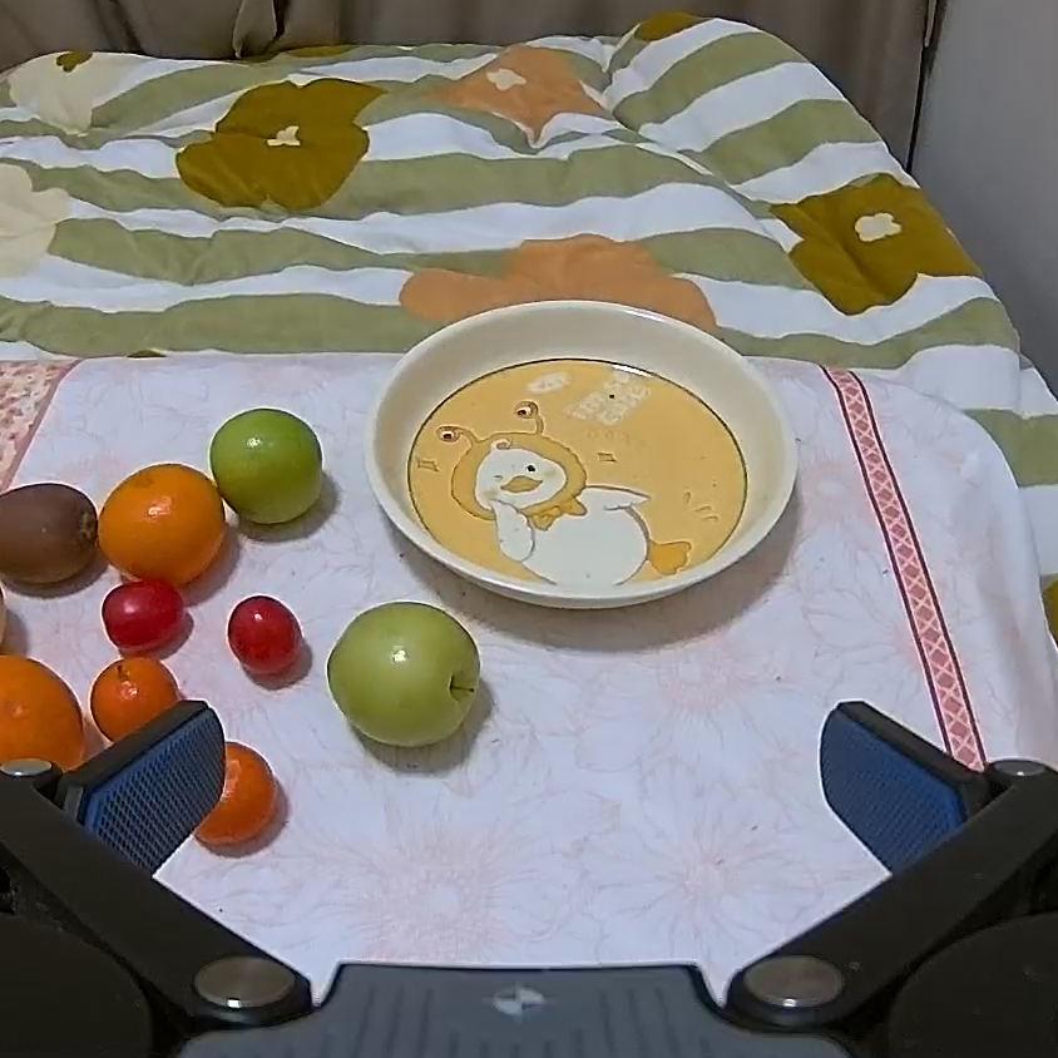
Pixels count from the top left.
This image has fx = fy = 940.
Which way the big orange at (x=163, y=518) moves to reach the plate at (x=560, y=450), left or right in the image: right.
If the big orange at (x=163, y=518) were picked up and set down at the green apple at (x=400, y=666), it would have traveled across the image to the right.
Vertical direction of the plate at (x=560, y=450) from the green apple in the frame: up
